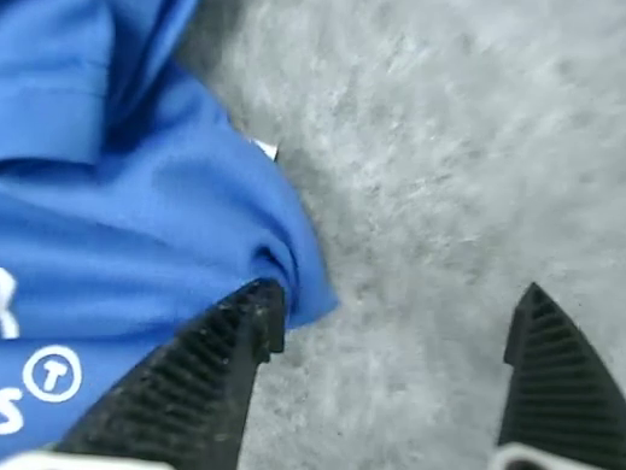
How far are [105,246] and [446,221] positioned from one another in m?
0.08

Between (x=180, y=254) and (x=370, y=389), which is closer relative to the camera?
(x=180, y=254)

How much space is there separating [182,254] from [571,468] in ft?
0.27

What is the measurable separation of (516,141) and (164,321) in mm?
95

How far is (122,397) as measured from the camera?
0.09 m

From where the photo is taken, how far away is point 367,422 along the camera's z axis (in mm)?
158

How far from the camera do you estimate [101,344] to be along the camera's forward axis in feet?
0.41

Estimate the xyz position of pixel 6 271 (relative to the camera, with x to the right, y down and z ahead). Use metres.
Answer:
(-0.066, 0.008, 0.119)

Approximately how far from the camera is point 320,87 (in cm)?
13.1

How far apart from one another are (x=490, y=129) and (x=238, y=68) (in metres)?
0.06

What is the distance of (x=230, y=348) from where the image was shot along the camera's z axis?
0.345 feet

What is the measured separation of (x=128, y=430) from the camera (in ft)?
0.28

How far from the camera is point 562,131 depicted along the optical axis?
134 mm

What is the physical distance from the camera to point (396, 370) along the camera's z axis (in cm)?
15.4

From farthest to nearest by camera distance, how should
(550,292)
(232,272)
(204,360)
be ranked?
1. (550,292)
2. (232,272)
3. (204,360)

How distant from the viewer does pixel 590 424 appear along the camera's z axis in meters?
0.09

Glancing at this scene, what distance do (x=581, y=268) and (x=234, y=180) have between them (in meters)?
0.09

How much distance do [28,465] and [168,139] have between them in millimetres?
64

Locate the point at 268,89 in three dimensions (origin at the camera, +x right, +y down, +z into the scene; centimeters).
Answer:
(-1.1, -3.5, 13.1)

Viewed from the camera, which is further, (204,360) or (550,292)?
(550,292)

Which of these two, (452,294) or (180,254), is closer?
(180,254)

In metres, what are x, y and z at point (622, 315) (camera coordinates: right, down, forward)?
(0.084, 0.022, 0.149)

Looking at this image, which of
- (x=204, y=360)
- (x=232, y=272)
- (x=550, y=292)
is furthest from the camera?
(x=550, y=292)
